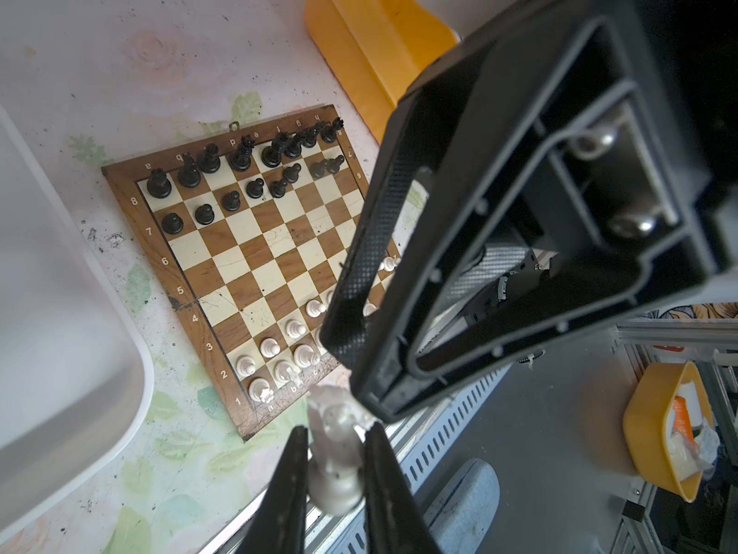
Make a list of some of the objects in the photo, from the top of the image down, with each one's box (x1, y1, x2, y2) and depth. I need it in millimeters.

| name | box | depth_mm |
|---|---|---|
| wooden chessboard | [102, 105, 369, 440] | 286 |
| black chess piece | [321, 117, 344, 144] | 343 |
| black chess piece | [261, 132, 290, 168] | 309 |
| black chess piece | [228, 135, 255, 172] | 289 |
| black chess piece | [198, 143, 220, 174] | 276 |
| black chess piece | [177, 153, 201, 188] | 269 |
| black chess piece | [147, 168, 172, 199] | 254 |
| black chess piece | [245, 178, 264, 199] | 291 |
| black chess piece | [269, 179, 288, 198] | 306 |
| black chess piece | [195, 204, 214, 225] | 268 |
| black chess piece | [161, 212, 184, 235] | 258 |
| yellow plastic bin | [623, 362, 714, 502] | 575 |

